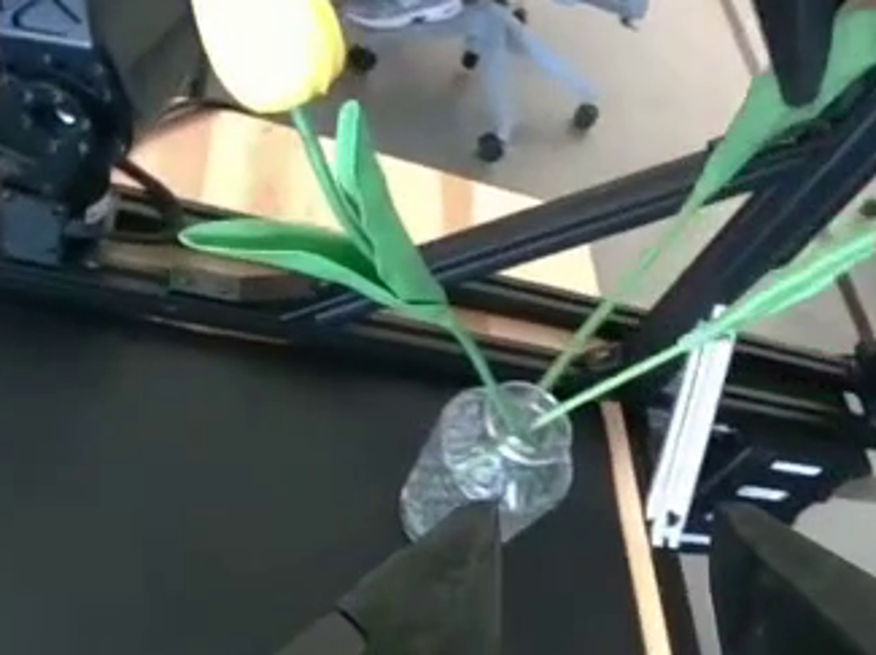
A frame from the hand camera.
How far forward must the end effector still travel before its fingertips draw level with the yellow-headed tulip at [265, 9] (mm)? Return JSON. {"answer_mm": 128}
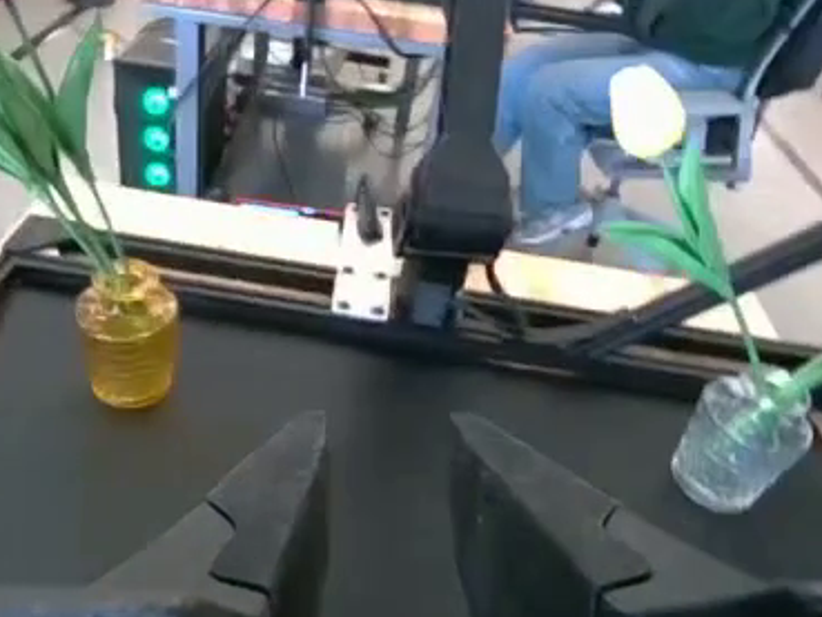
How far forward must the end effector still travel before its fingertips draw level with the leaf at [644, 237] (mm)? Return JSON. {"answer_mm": 297}
